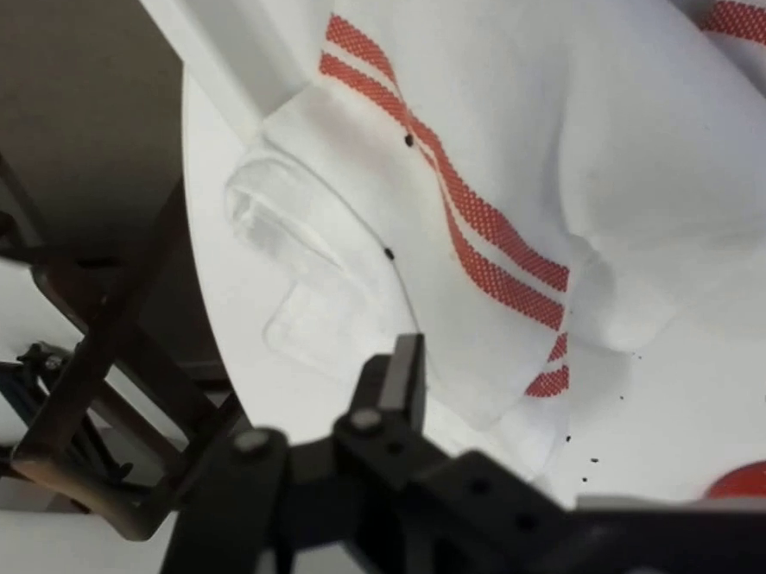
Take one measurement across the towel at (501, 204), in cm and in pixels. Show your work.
Real size ≈ 18.4 cm
Edges: (327, 25), (638, 345)
Apparent size = sqrt((638 - 327)^2 + (345 - 25)^2) = 446 px
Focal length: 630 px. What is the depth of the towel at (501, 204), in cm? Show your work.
Distance = focal length * real size / apparent size = 630 * 18.4 / 446 = 26.0 cm
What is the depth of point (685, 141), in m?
0.190
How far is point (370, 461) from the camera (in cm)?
10.6
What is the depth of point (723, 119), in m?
0.186
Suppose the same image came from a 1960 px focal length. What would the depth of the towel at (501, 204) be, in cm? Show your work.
Distance = focal length * real size / apparent size = 1960 * 18.4 / 446 = 80.9 cm
